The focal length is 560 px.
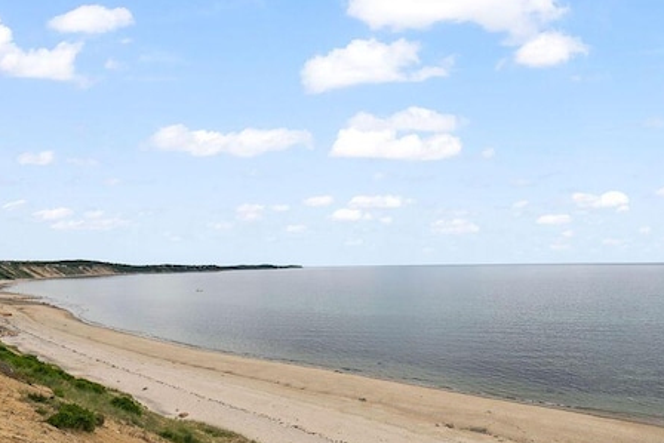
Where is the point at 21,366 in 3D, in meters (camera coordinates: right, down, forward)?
(-14.66, 6.97, 27.58)

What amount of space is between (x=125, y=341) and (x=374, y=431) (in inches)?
1864

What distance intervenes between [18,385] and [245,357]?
4279 centimetres

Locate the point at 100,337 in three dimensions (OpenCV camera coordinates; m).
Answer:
(-29.02, 14.73, 72.60)

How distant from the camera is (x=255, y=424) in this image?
30.9 m

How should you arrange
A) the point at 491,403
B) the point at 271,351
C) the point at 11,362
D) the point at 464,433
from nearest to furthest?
the point at 11,362, the point at 464,433, the point at 491,403, the point at 271,351

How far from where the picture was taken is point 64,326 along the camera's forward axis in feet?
259

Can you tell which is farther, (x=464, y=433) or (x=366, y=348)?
(x=366, y=348)

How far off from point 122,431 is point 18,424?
4824mm

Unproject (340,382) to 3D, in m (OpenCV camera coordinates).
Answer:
(0.76, 14.09, 48.21)

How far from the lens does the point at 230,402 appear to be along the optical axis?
37.1m

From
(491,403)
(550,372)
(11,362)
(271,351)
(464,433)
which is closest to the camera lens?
(11,362)

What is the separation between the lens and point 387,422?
34449 millimetres

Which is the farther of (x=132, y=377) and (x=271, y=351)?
(x=271, y=351)

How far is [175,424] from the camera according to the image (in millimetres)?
25054

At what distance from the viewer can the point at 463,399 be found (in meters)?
42.6

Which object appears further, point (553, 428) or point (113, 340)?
point (113, 340)

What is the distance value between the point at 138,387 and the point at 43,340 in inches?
1041

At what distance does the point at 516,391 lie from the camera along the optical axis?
4664cm

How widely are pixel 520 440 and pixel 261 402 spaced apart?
671 inches

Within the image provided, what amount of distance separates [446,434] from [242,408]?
1287 cm

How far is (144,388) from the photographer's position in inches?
1524

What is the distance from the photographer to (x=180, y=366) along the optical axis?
52749 millimetres
